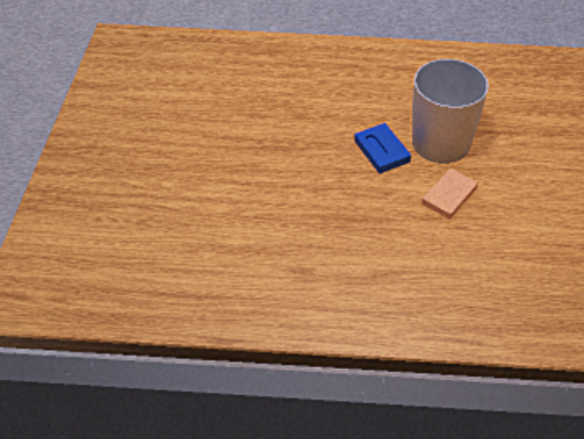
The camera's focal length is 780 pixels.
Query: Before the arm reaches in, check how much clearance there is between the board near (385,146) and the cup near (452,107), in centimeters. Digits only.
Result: 1.6
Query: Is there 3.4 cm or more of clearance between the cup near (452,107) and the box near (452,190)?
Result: no
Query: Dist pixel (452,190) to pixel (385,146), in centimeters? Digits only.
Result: 11.2
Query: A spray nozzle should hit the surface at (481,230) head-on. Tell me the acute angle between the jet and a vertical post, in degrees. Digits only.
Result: 0
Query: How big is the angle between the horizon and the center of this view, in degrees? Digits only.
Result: 50
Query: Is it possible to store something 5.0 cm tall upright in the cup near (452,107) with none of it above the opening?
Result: yes
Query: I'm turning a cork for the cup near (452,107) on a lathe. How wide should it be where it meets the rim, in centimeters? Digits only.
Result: 9.0
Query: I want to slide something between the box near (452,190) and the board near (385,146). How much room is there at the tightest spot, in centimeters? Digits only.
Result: 5.2
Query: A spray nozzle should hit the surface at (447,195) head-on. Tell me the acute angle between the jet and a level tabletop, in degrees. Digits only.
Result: 90
